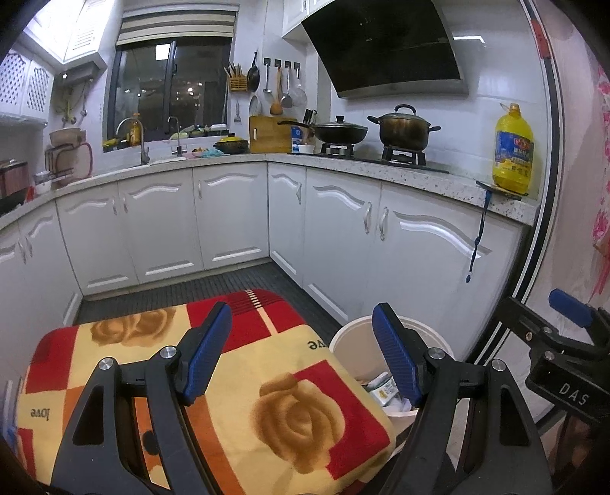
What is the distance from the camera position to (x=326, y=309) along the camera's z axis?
1.107 m

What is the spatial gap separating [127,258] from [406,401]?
5.026ft

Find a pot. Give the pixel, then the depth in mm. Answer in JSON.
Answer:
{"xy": [404, 128], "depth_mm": 777}

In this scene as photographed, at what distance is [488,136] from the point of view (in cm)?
70.3

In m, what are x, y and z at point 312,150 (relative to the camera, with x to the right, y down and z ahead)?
(0.077, -0.672, 1.518)

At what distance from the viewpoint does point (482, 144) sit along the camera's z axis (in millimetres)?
744

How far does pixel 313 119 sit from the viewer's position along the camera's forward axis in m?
1.530

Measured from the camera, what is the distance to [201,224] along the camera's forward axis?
4.395ft

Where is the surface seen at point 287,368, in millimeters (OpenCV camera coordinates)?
(-20, 170, 302)

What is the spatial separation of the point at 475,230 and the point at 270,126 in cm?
152.2

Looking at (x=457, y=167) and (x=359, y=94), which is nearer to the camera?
(x=457, y=167)

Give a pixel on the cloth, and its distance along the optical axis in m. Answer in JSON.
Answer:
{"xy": [244, 400], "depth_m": 0.248}

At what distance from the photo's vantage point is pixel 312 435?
206 mm

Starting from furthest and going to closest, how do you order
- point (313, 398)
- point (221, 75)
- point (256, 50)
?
point (221, 75)
point (256, 50)
point (313, 398)

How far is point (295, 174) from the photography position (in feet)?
3.721

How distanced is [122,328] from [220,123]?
188.9 cm

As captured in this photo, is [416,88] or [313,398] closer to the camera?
[313,398]

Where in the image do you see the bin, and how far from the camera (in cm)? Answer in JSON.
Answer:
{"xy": [351, 335], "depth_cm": 48.8}

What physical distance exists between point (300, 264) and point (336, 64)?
4.235ft

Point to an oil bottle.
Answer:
(513, 149)

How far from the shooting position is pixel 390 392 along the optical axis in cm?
46.9
